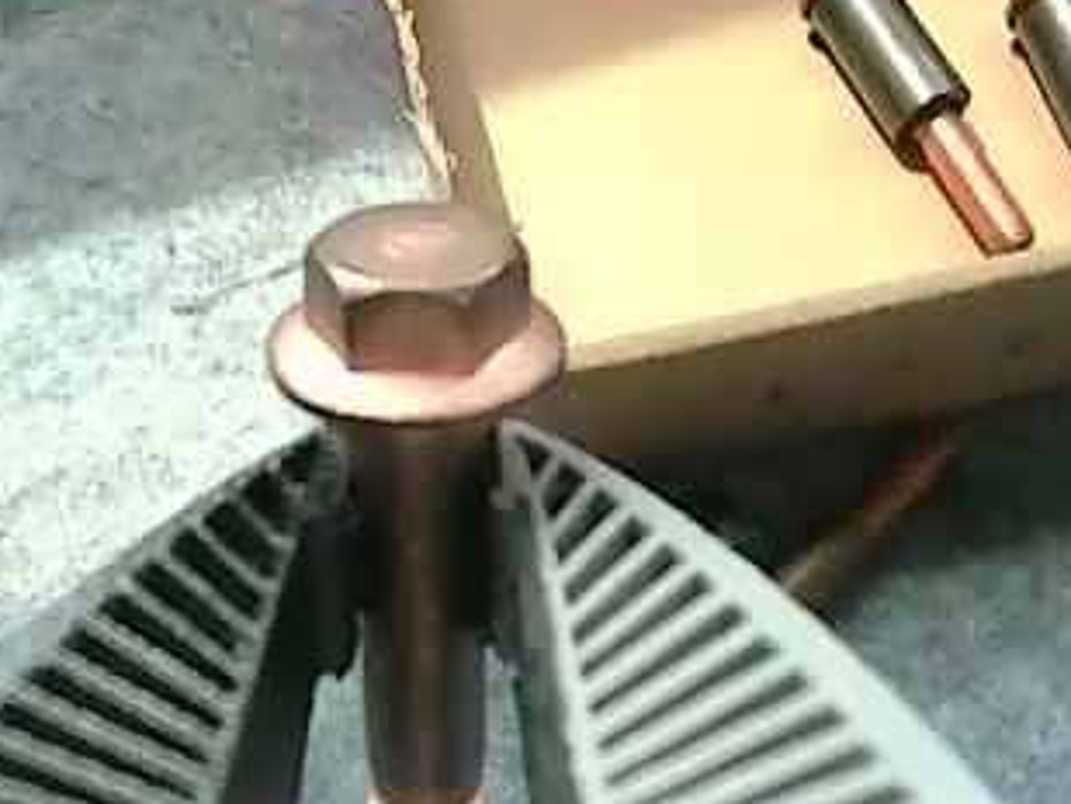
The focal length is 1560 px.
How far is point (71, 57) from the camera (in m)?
0.347
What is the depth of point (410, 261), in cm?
11.9
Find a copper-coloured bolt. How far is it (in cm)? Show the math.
Position in the image: (902, 77)
Endpoints: (877, 123), (956, 73)
Apparent span = √((956 - 877)² + (123 - 73)²) = 93 px
Actual span ≈ 1.8 cm
Depth = focal length · actual span / apparent span = 1560 · 1.8 / 93 = 30.2 cm
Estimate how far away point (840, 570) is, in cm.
27.3
